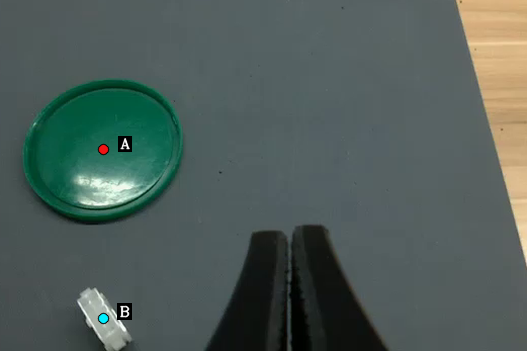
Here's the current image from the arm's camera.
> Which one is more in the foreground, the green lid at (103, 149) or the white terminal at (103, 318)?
the white terminal
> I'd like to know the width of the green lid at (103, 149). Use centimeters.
~9 centimeters
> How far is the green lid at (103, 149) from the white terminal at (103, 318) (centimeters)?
~10 centimeters
